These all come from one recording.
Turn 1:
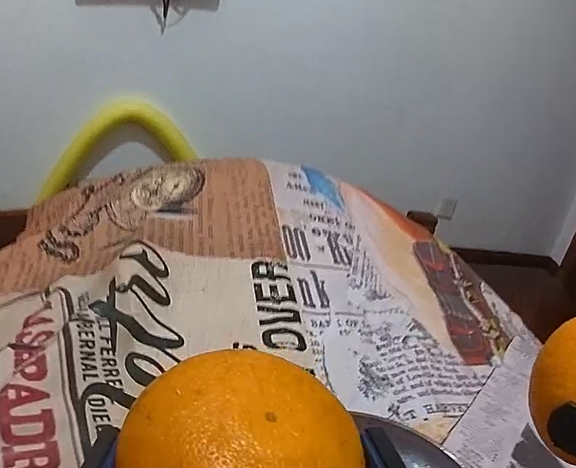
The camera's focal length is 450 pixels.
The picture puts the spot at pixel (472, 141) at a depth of 1.69 meters.
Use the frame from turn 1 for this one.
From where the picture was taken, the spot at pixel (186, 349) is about 0.35 meters away.
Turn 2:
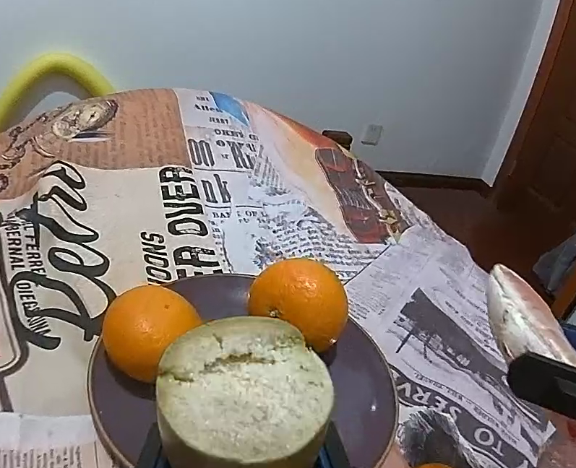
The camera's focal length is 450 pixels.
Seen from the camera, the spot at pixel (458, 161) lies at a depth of 2.25 meters.
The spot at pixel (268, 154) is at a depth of 0.62 meters.
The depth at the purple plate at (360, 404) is 0.27 meters.
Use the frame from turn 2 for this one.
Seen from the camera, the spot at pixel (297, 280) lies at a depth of 0.28 meters.
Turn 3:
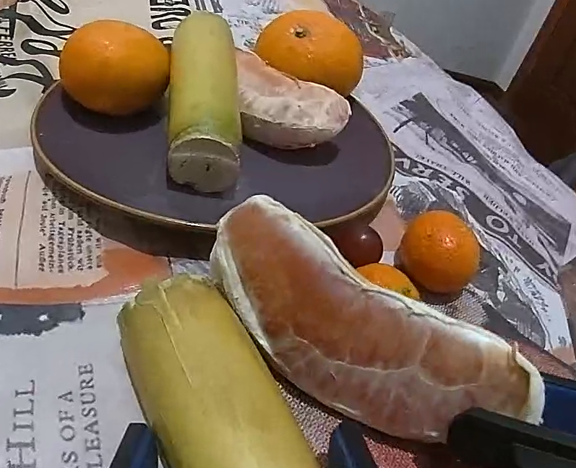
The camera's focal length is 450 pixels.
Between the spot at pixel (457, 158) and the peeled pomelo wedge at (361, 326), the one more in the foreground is the peeled pomelo wedge at (361, 326).
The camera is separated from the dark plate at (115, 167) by 0.20 meters.
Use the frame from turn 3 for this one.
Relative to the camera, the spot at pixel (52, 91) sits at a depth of 0.22 meters.
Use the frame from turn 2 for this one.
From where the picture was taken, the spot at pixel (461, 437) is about 0.26 meters away.
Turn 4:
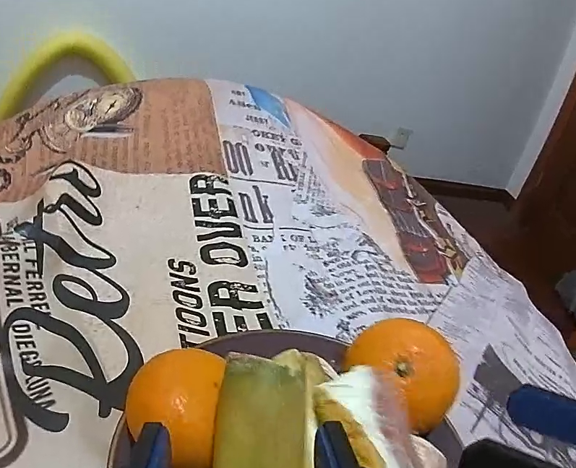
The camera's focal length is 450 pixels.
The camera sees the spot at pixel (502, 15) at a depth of 1.58 meters.
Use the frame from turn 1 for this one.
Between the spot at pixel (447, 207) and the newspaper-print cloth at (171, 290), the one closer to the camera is the newspaper-print cloth at (171, 290).
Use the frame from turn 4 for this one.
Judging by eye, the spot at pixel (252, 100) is 0.60 meters from the camera.
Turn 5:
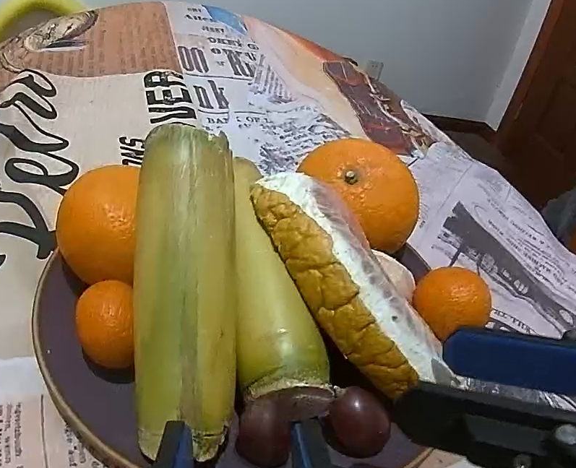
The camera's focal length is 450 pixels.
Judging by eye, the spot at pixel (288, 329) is 0.15 meters from the camera.
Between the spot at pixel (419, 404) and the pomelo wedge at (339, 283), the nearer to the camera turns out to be the spot at pixel (419, 404).
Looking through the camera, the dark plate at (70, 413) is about 0.13 meters away.
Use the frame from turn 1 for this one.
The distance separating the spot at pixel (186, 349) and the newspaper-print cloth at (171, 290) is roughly 0.08 meters.
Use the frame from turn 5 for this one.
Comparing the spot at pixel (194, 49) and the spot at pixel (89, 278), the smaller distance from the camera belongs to the spot at pixel (89, 278).
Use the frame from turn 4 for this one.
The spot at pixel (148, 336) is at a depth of 0.27 meters.
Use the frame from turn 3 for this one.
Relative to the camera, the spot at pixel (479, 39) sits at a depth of 1.96 meters.
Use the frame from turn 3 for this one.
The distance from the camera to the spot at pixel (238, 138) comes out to 0.19 meters.
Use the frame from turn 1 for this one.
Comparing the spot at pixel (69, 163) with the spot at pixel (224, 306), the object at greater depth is the spot at pixel (69, 163).
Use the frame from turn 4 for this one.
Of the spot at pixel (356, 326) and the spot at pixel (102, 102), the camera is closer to the spot at pixel (356, 326).
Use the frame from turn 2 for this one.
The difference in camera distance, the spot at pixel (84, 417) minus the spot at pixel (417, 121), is -1.75 meters.
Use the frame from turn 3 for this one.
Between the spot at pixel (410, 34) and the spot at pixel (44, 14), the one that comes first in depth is the spot at pixel (44, 14).
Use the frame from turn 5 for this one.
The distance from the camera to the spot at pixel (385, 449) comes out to 0.15 meters.
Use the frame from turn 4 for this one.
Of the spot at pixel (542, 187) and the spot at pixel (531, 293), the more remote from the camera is the spot at pixel (542, 187).
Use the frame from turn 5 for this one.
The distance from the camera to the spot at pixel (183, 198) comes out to 0.14 meters.
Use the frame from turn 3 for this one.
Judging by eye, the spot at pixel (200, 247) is 0.18 meters from the camera.
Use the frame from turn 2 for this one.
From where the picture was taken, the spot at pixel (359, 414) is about 0.26 meters away.
